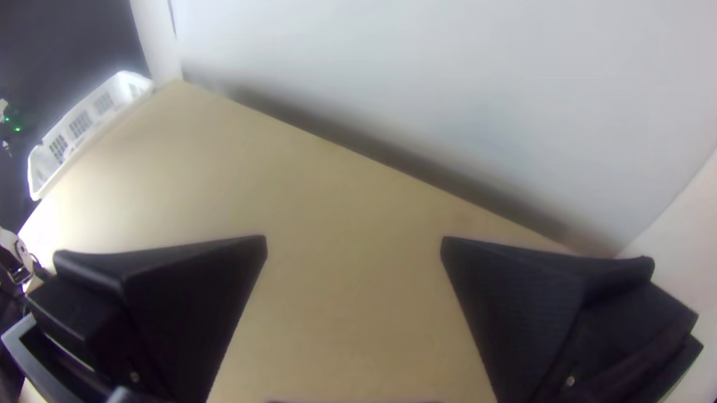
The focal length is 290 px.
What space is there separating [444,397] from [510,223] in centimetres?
33.4

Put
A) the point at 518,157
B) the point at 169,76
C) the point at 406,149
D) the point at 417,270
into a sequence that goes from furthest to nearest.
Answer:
the point at 169,76 → the point at 406,149 → the point at 518,157 → the point at 417,270

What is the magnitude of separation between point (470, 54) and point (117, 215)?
2.588 feet

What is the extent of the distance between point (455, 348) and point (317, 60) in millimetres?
718

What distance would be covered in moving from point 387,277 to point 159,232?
403 millimetres

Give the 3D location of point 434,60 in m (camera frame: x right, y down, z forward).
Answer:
(0.164, -0.295, 0.535)

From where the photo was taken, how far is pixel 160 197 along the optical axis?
18.18 inches

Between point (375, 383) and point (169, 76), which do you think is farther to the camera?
point (169, 76)

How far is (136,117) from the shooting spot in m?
0.590

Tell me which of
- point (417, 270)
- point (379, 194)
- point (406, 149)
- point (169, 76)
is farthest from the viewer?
point (169, 76)

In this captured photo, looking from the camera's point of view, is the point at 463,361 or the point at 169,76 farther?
the point at 169,76

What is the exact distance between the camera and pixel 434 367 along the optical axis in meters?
0.343

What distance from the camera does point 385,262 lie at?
435 mm

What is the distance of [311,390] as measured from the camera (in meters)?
0.316

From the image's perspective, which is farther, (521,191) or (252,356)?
(521,191)

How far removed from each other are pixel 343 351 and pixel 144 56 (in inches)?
74.68

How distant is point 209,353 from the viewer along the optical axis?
0.067 metres

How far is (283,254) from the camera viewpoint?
430mm

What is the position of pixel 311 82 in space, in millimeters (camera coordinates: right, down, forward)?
(-136, -337, 757)

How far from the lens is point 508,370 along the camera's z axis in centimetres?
6.4

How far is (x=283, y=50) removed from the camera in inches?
28.06

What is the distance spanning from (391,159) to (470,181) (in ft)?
0.779

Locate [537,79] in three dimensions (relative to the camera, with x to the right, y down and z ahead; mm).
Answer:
(356, -230, 442)
